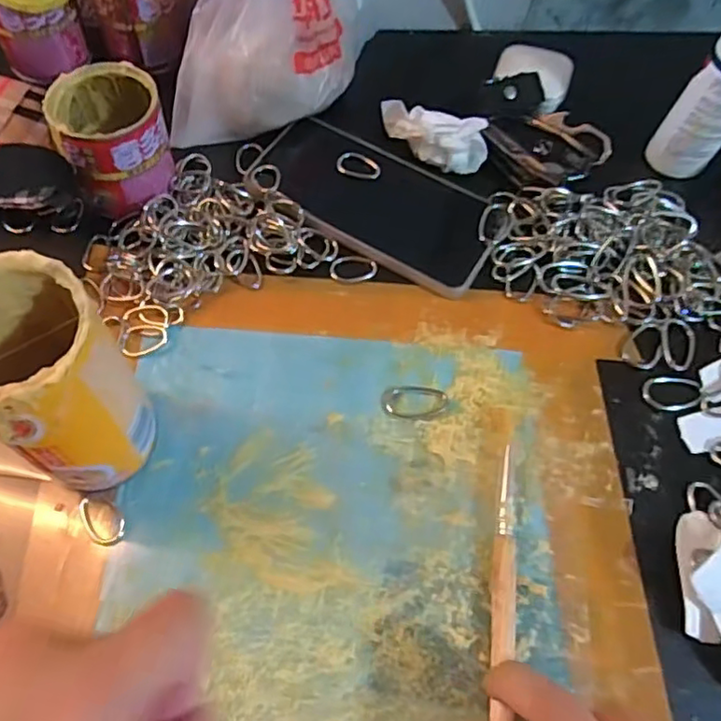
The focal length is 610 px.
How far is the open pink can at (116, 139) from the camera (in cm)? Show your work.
Edges: (88, 64), (137, 210)
Actual size ≈ 9.8 cm
Size in pixels = √((137 − 88)² + (210 − 64)²) = 154 px
Distance from the camera = focal length × actual size ÷ size in pixels = 610 × 9.8 ÷ 154 = 38.8 cm
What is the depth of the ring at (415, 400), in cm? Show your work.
Edges: (380, 399), (450, 404)
Actual size ≈ 3.9 cm
Size in pixels = √((450 − 380)² + (404 − 399)²) = 70 px
Distance from the camera = focal length × actual size ÷ size in pixels = 610 × 3.9 ÷ 70 = 34.0 cm
